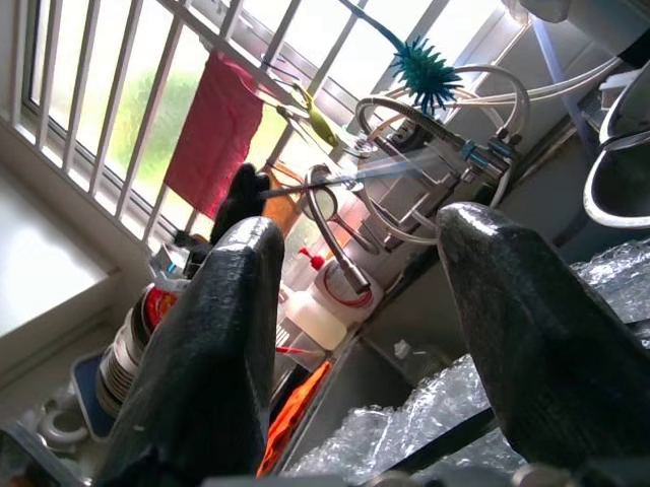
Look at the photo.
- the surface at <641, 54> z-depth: 39.2 centimeters.
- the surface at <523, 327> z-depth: 6.1 centimeters.
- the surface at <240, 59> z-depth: 72.8 centimeters.
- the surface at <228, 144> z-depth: 80.2 centimeters.
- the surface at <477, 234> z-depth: 7.9 centimeters.
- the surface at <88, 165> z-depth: 107.3 centimeters.
